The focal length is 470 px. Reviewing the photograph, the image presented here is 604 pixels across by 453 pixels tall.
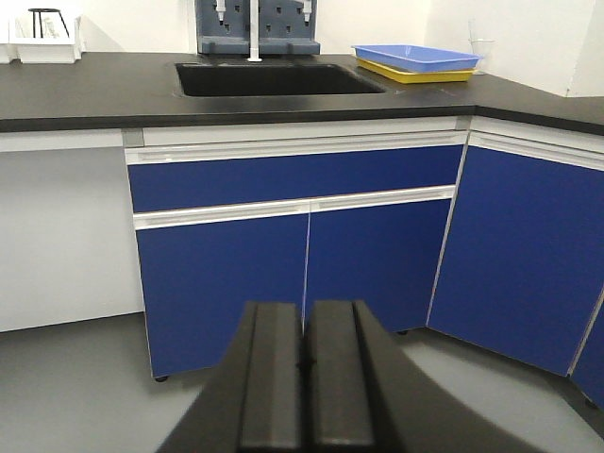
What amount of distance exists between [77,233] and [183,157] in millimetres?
566

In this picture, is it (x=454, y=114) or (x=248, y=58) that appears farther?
(x=248, y=58)

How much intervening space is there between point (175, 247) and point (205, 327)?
24.8 cm

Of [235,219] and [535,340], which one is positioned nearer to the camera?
[235,219]

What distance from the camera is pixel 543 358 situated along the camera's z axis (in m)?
1.286

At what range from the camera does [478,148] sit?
3.755 feet

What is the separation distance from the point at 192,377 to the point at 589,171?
1.117 meters

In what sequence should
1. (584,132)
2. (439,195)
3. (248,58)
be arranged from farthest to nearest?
(248,58), (439,195), (584,132)

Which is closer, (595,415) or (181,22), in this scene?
(595,415)

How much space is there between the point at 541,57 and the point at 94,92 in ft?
3.698

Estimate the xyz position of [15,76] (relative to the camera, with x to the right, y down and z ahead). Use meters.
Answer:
(-0.669, -0.318, 1.107)

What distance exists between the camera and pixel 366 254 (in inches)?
48.20

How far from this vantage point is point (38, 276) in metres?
1.354

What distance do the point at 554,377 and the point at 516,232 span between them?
1.648ft

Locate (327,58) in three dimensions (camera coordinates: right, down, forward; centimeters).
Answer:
(8.9, -52.9, 161.1)

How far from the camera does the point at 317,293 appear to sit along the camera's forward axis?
1.232 meters

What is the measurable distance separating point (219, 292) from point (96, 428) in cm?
44.1

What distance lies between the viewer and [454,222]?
48.94 inches

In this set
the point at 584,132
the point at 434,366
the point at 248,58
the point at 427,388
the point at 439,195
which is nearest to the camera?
the point at 427,388

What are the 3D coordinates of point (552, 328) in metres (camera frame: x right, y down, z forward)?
(0.660, 0.308, 1.241)

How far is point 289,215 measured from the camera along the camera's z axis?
3.616 ft

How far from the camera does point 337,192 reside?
3.655 feet

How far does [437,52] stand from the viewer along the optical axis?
145.6 centimetres
